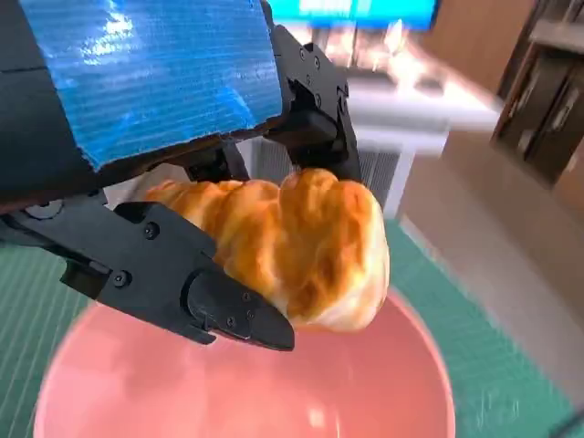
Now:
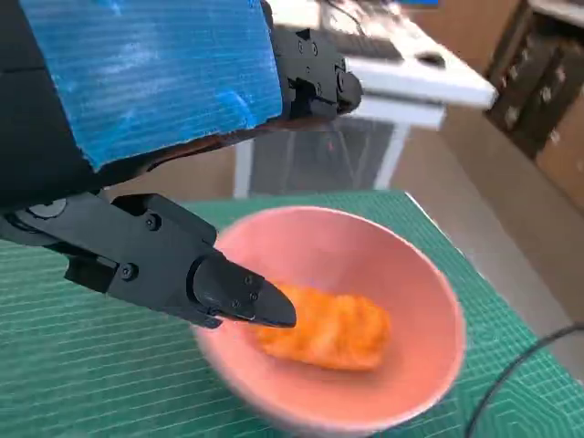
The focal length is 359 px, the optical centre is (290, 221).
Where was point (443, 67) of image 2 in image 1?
[440, 93]
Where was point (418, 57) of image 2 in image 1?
[414, 84]
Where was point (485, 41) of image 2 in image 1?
[489, 74]
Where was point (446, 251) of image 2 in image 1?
[447, 292]
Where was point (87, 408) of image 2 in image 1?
out of view
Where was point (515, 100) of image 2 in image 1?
[524, 130]
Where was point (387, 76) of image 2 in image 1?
[381, 103]
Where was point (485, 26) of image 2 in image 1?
[488, 59]
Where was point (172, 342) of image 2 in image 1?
hidden
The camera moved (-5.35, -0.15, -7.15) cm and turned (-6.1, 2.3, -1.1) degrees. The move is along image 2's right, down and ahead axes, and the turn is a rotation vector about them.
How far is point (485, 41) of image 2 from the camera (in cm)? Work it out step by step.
Same point in image 1: (489, 74)
Lens distortion: small
With the camera's turn undone = (489, 74) rotated by (6.1, -2.3, 1.1) degrees = (483, 35)
Disparity in y = 35 - 41 = -6 px, too small to triangulate
Depth ≈ 235.0 cm
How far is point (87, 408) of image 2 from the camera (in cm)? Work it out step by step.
Same point in image 1: out of view, so can't triangulate
Depth ≈ 26.4 cm
